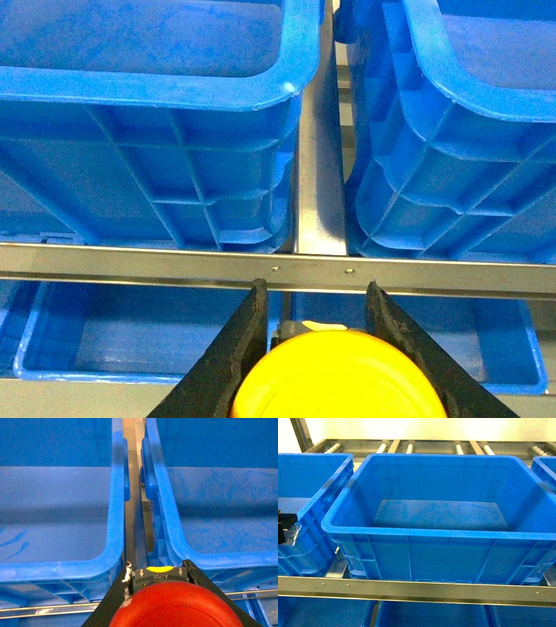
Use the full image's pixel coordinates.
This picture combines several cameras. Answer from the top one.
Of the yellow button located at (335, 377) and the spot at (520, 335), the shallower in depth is the yellow button located at (335, 377).
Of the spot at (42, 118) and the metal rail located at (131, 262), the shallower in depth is the spot at (42, 118).
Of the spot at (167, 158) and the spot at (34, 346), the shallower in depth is the spot at (167, 158).
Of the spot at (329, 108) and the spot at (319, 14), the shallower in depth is the spot at (319, 14).
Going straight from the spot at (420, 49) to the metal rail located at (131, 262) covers 22.7 centimetres.
